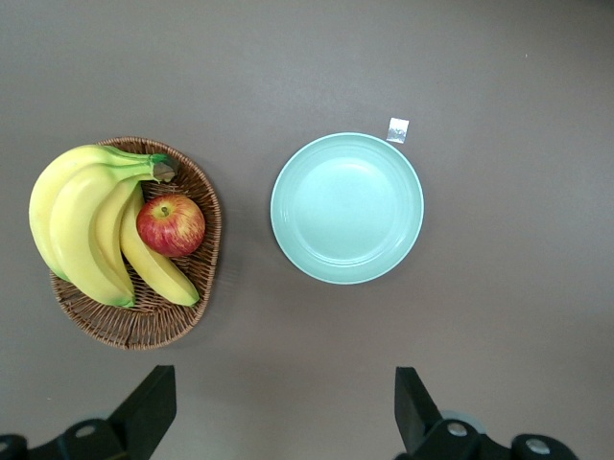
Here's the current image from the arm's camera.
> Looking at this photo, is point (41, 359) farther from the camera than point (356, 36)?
yes
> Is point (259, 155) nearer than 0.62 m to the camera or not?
yes
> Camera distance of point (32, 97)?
Estimated at 0.457 m.
